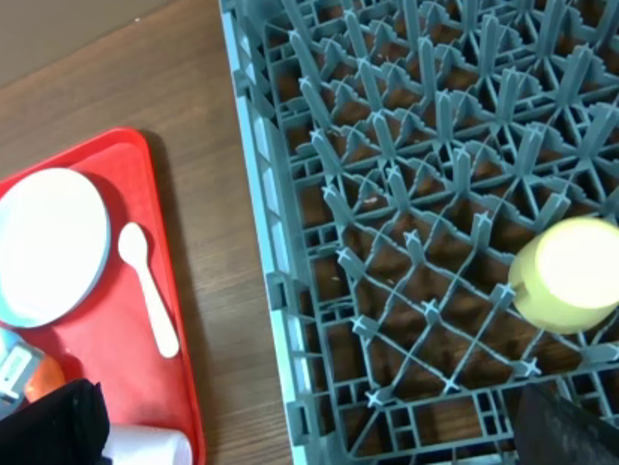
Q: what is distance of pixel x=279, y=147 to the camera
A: Around 475 mm.
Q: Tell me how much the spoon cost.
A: Can't tell from the photo
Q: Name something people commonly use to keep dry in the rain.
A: An umbrella
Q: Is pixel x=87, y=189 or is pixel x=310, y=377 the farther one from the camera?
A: Pixel x=87, y=189.
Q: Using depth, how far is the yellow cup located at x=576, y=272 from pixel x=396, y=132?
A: Around 225 mm.
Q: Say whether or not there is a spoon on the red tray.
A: Yes, there is a white spoon on the red tray.
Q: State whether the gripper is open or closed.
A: Open
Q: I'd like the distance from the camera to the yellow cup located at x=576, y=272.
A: Around 295 mm.
